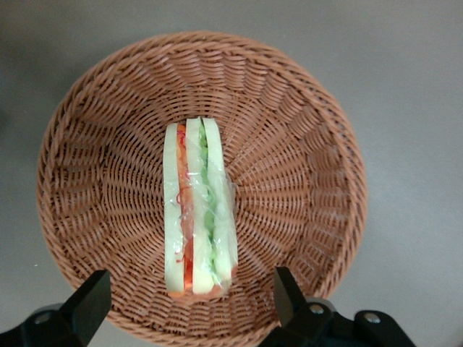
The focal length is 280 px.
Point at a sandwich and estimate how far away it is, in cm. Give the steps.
Pixel: (196, 217)
Edges: (198, 117), (201, 300)
Size in pixels = sqrt((201 - 198)**2 + (300 - 117)**2) = 183 px
Real size ~ 15.8 cm
Depth = focal length * real size / size in pixels = 280 * 15.8 / 183 = 24.2 cm
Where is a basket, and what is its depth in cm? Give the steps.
Pixel: (303, 144)
Edges: (66, 277), (334, 99)
Size in pixels = sqrt((334 - 66)**2 + (277 - 99)**2) = 322 px
Real size ~ 29.4 cm
Depth = focal length * real size / size in pixels = 280 * 29.4 / 322 = 25.6 cm
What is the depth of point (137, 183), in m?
0.294
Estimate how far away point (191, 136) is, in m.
0.255
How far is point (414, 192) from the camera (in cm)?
30.0
